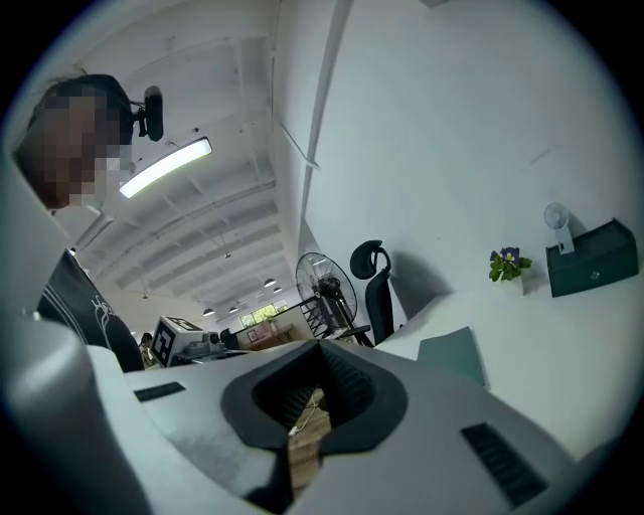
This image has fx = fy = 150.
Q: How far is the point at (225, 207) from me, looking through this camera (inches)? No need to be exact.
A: 112in
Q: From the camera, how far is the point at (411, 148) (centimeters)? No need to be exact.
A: 47cm
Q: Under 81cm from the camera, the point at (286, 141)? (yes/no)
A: no
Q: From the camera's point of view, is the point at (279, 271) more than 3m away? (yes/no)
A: yes
